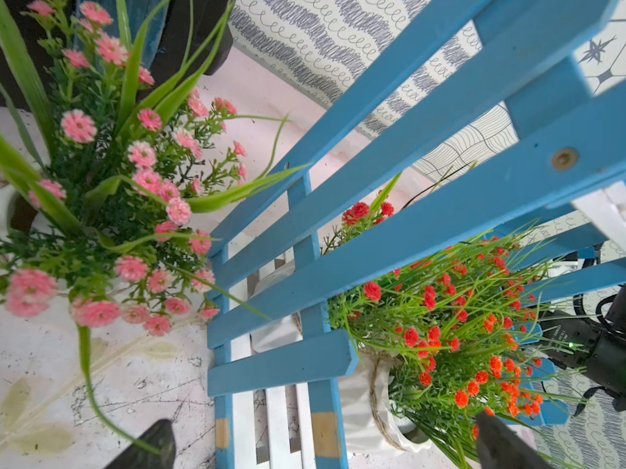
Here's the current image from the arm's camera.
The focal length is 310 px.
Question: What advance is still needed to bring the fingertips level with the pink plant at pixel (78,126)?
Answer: Close to 2.8 inches.

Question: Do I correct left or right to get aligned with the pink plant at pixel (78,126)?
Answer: The answer is left.

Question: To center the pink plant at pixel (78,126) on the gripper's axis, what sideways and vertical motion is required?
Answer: You'd move 3.9 inches to the left and 3.0 inches up.

